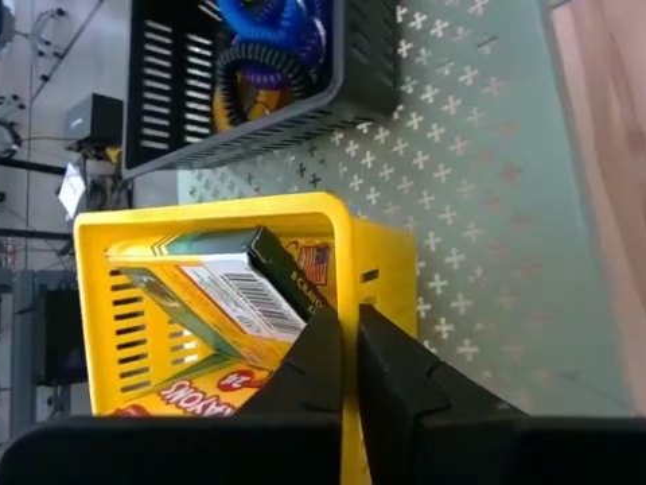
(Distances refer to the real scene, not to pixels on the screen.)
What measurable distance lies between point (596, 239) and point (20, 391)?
2.697 metres

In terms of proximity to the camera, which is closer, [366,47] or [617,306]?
[366,47]

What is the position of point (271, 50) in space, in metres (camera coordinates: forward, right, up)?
(0.187, -0.022, 0.082)

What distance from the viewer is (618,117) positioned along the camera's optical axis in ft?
0.831

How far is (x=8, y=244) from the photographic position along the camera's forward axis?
288.4 cm

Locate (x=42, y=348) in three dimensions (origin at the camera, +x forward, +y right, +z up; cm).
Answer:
(208.5, -138.5, -52.1)

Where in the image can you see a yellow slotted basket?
(380, 288)

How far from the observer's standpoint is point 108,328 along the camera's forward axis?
174 mm

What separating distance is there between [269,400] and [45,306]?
7.987ft

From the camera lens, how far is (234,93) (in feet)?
0.734

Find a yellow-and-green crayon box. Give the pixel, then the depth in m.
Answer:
(228, 299), 0.138 m

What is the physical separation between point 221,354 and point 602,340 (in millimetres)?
136

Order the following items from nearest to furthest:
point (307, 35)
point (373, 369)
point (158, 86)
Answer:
point (373, 369) → point (307, 35) → point (158, 86)

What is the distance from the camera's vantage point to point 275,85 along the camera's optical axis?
200mm

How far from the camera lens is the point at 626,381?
0.380ft

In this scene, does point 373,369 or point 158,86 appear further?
point 158,86

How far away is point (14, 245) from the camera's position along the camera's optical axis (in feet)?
9.518

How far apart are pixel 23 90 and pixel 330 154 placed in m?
4.935

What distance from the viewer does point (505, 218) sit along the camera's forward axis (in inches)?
5.53
